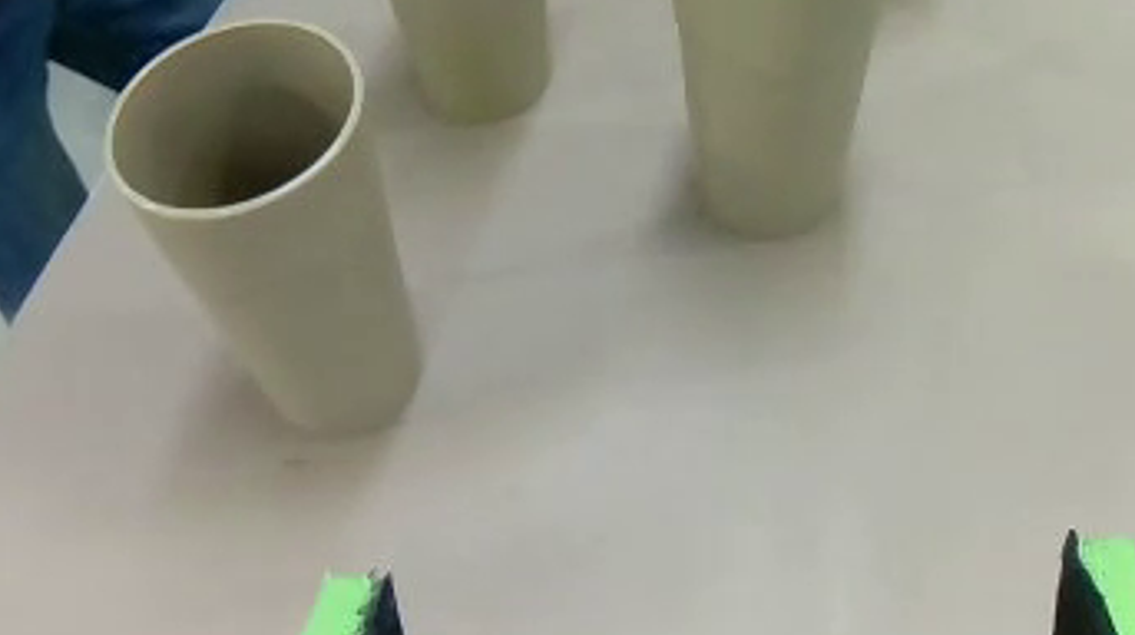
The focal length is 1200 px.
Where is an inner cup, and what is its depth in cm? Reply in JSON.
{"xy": [233, 110], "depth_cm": 42.0}
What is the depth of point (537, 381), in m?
0.49
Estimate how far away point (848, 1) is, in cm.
41.0
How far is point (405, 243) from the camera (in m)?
0.54
